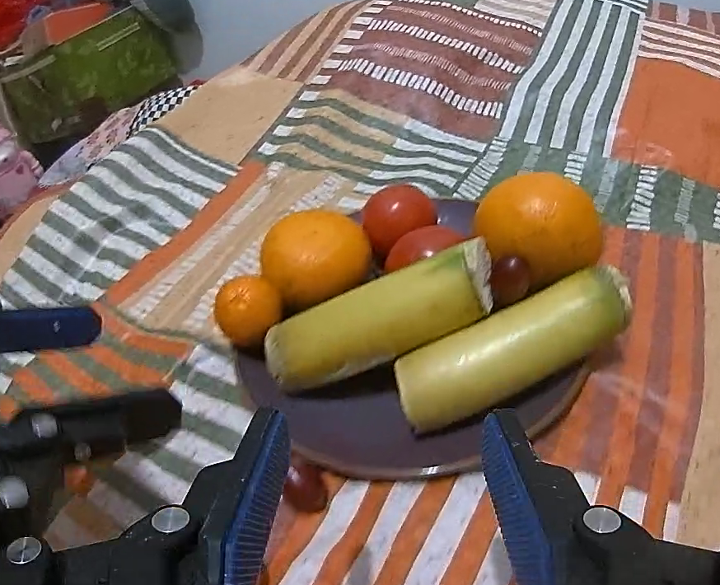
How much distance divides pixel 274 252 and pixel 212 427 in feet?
0.324

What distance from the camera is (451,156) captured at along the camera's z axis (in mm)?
419

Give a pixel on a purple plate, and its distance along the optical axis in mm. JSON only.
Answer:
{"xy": [422, 467], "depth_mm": 202}

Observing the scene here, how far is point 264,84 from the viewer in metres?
0.495

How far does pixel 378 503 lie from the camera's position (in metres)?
0.202

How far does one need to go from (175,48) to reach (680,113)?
1634 mm

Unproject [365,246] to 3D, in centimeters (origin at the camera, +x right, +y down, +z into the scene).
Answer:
(0.3, -2.5, 28.0)

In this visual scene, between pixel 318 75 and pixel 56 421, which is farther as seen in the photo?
pixel 318 75

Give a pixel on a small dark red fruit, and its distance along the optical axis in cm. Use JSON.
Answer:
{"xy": [512, 278], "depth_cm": 22.0}

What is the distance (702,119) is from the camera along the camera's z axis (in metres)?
0.368

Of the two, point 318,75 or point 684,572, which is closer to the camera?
point 684,572

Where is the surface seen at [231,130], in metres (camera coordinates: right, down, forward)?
(-0.124, -0.156, 0.466)

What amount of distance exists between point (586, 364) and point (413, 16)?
1.439ft

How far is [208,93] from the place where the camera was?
0.481 meters

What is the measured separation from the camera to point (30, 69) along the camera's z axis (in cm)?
118.5

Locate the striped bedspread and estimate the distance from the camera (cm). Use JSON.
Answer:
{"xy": [562, 100], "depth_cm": 41.4}

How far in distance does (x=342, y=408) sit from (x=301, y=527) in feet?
0.212

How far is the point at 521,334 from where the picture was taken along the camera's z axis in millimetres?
212

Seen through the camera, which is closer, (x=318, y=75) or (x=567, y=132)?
(x=567, y=132)

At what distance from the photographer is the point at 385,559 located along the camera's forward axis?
0.590 ft
